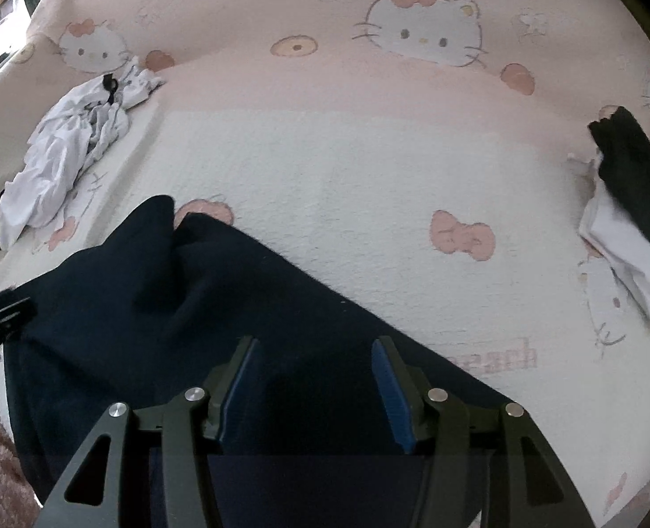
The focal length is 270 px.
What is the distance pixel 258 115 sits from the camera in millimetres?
249

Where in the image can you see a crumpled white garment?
(62, 161)

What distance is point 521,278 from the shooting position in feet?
0.548

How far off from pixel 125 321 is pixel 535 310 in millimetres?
283

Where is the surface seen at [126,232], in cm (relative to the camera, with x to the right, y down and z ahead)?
(-14.9, -2.6, 16.6)

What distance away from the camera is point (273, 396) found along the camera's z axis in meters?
0.125

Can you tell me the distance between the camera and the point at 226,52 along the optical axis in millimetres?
319

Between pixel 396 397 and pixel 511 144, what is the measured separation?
0.295 meters

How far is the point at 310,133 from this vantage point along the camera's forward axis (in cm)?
23.1

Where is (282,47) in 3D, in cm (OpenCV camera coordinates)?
(-5.9, -32.1, 30.8)

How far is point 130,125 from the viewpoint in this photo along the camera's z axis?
0.272m

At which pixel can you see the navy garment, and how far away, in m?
(235, 312), 0.143 m

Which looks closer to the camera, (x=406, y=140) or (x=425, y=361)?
(x=425, y=361)

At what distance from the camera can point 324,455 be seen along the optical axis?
0.112m

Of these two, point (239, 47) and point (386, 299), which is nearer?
point (386, 299)

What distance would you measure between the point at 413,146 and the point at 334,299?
0.164 meters

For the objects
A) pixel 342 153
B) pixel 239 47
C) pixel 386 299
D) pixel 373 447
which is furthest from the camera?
pixel 239 47

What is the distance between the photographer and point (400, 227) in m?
0.186

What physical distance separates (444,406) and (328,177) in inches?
7.09
